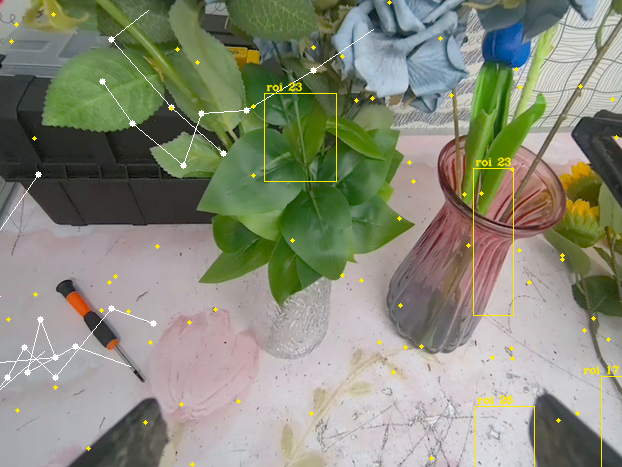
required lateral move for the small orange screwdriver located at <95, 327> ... left
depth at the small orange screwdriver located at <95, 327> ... 38.3 cm
